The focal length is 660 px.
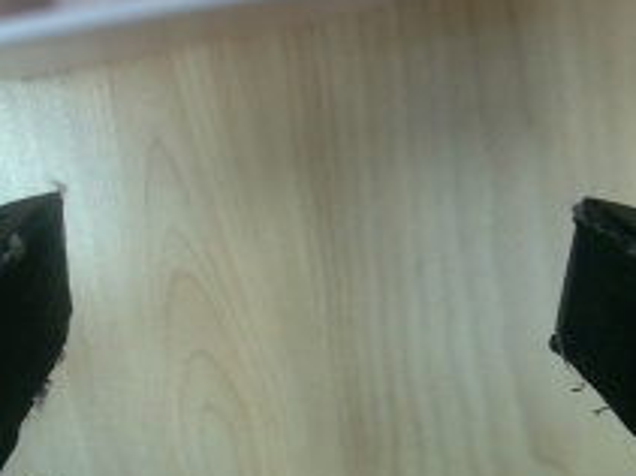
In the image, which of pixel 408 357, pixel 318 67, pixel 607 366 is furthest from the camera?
pixel 408 357

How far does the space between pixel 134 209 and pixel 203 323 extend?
1.84 inches

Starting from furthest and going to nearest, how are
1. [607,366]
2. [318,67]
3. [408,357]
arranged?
1. [408,357]
2. [318,67]
3. [607,366]

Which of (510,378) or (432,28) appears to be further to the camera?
(510,378)

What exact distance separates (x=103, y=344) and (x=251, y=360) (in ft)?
0.170

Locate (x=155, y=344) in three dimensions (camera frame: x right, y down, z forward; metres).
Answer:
(-0.057, 0.037, 0.225)

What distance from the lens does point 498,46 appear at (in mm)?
224

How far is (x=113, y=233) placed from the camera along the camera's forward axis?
0.705ft

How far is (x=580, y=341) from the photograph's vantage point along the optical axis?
0.102 m

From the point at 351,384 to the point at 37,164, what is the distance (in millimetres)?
134

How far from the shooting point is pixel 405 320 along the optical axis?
0.240 m

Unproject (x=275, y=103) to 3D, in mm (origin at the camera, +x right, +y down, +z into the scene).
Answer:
(-14, -45, 216)

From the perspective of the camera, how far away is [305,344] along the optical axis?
0.235m

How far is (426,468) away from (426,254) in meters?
0.083

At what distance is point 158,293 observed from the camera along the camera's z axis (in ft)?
0.728

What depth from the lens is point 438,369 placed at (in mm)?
246

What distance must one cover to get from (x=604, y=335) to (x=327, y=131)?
0.455 feet

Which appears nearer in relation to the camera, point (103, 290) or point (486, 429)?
point (103, 290)

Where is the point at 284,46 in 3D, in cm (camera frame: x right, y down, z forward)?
(-1.1, -6.3, 21.2)

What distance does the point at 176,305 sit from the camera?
0.735 ft

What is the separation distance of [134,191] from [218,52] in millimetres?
54

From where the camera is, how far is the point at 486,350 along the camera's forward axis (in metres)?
0.248

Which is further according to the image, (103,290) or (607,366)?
(103,290)
